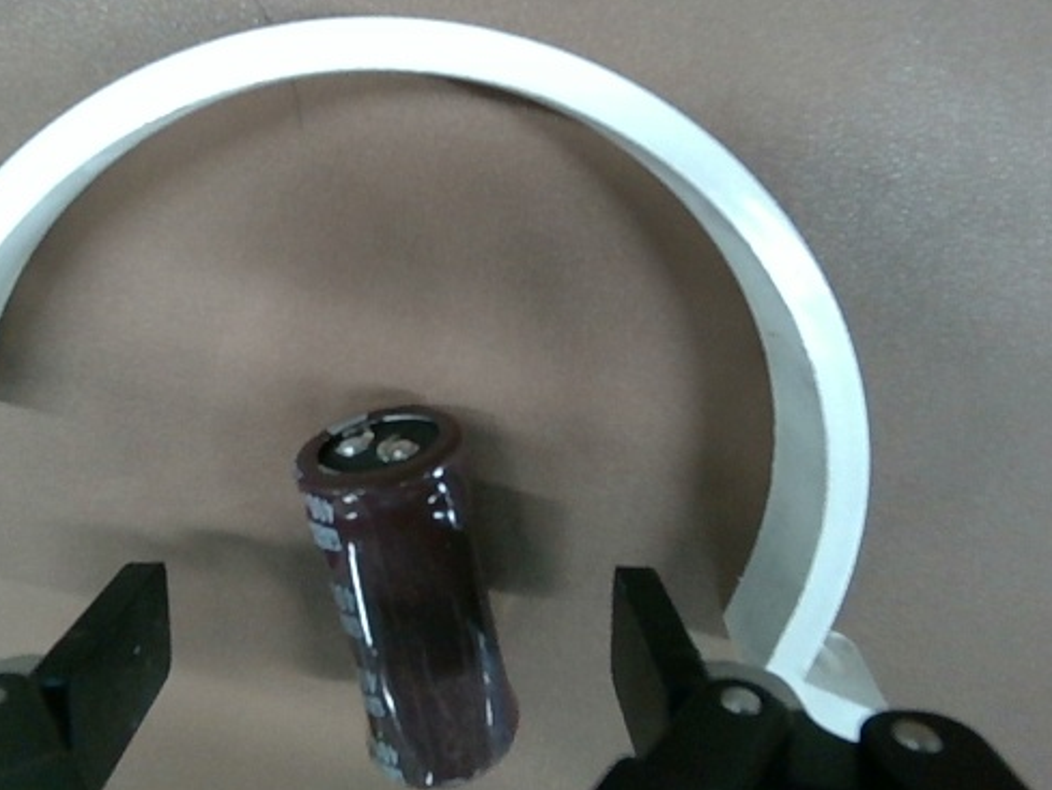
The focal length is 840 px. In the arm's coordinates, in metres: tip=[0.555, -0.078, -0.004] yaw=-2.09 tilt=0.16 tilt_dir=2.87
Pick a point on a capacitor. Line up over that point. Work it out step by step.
Capacitor: at (409, 590)
Spot straight below the gripper: (389, 619)
Gap right in the picture ≈ 0.005 m
Gap up in the picture ≈ 0.022 m
Picture right, in the arm's axes = (cos(yaw), sin(yaw)) = (cos(-2.09), sin(-2.09)) = (-0.496, -0.868)
Picture up, in the arm's axes = (-sin(yaw), cos(yaw)) = (0.868, -0.496)
Move = gap right × picture right + gap up × picture up = 0.005 × (-0.496, -0.868) + 0.022 × (0.868, -0.496) = (0.017, -0.015) m
Target = tip + move = (0.555, -0.078) + (0.017, -0.015) = (0.572, -0.093) m
Distance to move = √(0.017² + (-0.015)²) = 0.023 m
Lined up already (within 0.02 m)? 0.023 ≥ 0.02, so no
